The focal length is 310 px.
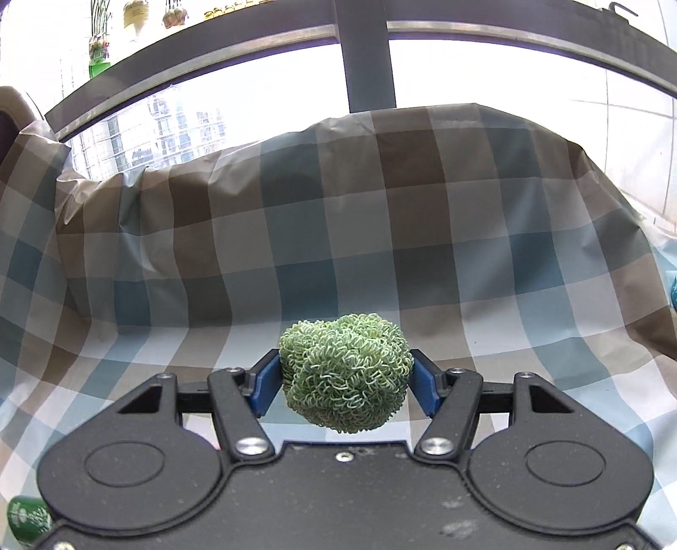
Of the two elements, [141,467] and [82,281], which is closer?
[141,467]

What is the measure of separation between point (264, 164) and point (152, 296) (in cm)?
21.5

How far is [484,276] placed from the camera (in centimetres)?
30.1

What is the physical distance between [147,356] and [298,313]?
19.3 cm

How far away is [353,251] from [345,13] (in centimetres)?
34.1

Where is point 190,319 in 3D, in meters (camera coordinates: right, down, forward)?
(-0.190, 0.049, 0.349)

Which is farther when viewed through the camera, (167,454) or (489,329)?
(489,329)

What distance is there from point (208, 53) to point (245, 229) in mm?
355

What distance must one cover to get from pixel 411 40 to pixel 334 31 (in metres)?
0.14

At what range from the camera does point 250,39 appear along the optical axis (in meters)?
0.38

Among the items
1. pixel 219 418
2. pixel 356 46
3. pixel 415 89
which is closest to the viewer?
pixel 219 418

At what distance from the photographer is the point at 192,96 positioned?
0.50m

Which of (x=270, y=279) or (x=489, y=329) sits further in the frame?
(x=270, y=279)

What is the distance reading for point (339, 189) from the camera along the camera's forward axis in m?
0.31

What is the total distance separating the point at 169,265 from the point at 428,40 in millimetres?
555

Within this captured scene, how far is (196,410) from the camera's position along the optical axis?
0.08 m

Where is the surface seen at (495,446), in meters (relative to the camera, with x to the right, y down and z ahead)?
(0.031, 0.034, 0.053)

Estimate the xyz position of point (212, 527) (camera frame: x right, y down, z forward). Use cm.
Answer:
(-2.1, 3.9, 3.4)

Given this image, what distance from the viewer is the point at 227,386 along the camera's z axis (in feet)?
0.27

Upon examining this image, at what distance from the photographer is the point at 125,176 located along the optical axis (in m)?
0.33

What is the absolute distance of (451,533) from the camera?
3.5 cm

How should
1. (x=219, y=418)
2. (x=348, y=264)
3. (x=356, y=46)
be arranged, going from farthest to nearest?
(x=356, y=46) → (x=348, y=264) → (x=219, y=418)

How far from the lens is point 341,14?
0.33 meters
